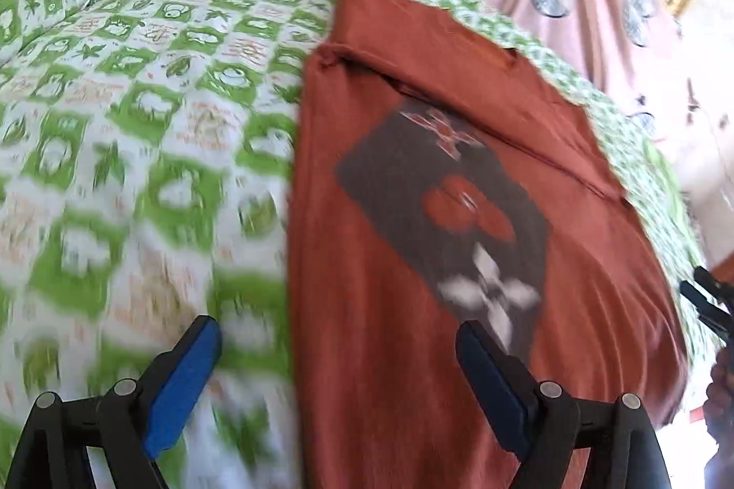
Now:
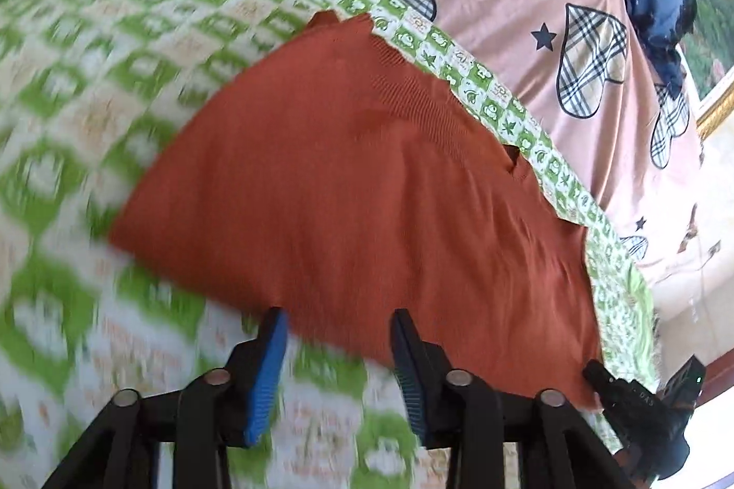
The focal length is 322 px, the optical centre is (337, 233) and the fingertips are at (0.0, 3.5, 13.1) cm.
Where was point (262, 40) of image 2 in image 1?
[316, 2]
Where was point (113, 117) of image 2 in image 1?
[259, 48]
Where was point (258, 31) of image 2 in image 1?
out of view
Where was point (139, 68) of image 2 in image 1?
[254, 24]
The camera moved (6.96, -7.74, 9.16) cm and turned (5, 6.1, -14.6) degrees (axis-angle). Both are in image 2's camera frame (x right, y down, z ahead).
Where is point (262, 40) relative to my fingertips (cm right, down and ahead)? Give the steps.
Same point in image 1: (316, 2)
Lens distortion: too large to triangulate
Estimated depth ~ 22.9 cm
Right of the camera ~ -6.3 cm
Down from the camera ~ -16.1 cm
From the fingertips = (right, down, depth) - fingertips = (-6.3, -16.1, 22.9) - (0.0, 3.5, 13.1) = (-6.3, -19.6, 9.8) cm
Is that point where the fingertips would close? no
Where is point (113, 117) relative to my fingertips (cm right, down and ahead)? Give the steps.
Same point in image 1: (259, 48)
Lens distortion: too large to triangulate
Estimated depth ~ 13.1 cm
Right of the camera ~ -11.8 cm
Down from the camera ~ -6.1 cm
From the fingertips = (right, down, depth) - fingertips = (-11.8, -6.1, 13.1) - (0.0, 3.5, 13.1) = (-11.8, -9.6, 0.0) cm
Is that point where the fingertips would close? no
